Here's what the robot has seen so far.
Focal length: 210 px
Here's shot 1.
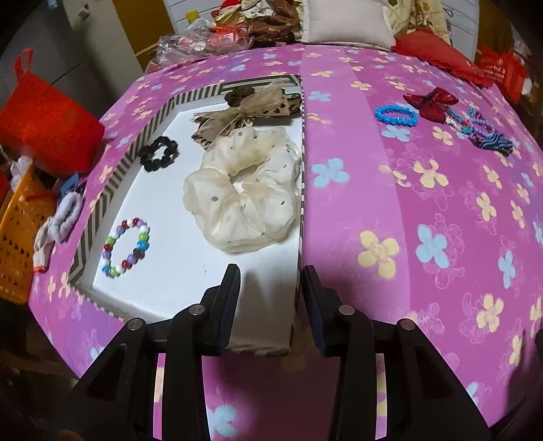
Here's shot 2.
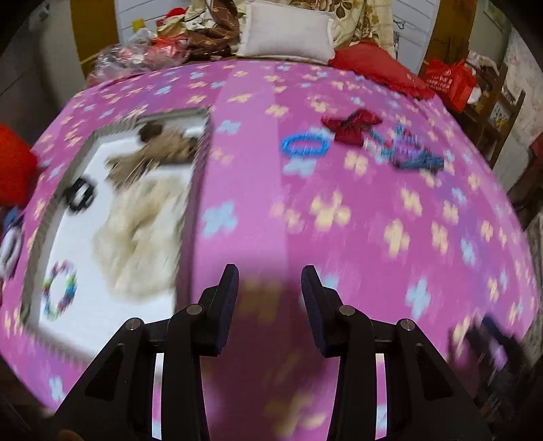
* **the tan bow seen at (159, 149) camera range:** 8.2 inches.
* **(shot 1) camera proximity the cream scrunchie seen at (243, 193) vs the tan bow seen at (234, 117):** The cream scrunchie.
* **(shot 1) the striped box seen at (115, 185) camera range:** 8.2 inches.
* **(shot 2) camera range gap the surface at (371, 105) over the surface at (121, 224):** 9.2 inches.
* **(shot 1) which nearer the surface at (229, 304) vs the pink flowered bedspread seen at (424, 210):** The surface at (229, 304).
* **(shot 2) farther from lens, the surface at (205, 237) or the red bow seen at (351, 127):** The red bow seen at (351, 127).
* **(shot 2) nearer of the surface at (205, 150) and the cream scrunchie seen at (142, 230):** The cream scrunchie seen at (142, 230).
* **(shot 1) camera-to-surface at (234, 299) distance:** 4.0 inches.
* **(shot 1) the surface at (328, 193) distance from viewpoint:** 7.0 inches.
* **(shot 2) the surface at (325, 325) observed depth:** 2.7 inches.
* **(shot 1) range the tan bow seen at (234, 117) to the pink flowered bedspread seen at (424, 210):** 9.0 inches.
